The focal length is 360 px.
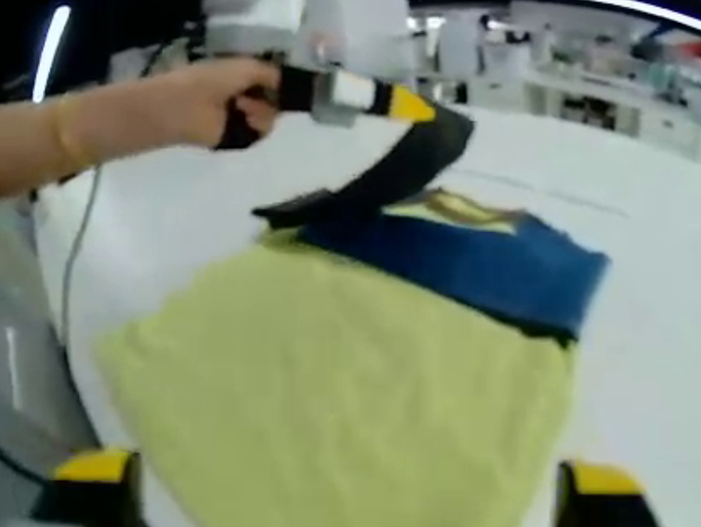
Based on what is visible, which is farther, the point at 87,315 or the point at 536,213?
the point at 536,213

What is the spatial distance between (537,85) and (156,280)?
253.5 cm

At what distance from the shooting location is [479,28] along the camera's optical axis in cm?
201.3

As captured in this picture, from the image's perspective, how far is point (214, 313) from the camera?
316 millimetres

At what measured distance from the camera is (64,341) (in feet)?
1.032

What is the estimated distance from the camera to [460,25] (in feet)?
6.652

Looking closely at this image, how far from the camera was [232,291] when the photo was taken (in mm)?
342

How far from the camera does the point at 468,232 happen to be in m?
0.372

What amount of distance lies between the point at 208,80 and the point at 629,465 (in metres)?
0.359

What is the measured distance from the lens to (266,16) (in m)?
0.200

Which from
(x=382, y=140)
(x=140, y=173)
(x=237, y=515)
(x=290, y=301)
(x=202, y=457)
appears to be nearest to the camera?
(x=237, y=515)

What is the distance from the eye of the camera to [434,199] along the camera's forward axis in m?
0.447

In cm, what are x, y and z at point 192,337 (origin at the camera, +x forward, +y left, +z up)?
(29.2, 13.8, -6.3)

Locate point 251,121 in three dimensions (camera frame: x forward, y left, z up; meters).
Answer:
(0.239, 0.070, 0.102)

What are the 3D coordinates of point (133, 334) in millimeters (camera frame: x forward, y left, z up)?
(307, 213, -66)

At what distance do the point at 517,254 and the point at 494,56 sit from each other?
234.7 cm

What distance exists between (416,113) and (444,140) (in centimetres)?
4.0

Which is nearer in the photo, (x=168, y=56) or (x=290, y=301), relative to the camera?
(x=290, y=301)

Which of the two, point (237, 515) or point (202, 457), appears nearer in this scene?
point (237, 515)

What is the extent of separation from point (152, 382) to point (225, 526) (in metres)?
0.143

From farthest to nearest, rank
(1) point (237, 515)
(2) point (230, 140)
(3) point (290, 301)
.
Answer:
(3) point (290, 301)
(2) point (230, 140)
(1) point (237, 515)

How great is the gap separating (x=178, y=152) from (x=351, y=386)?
42.09 inches

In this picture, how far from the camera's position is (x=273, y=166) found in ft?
2.241
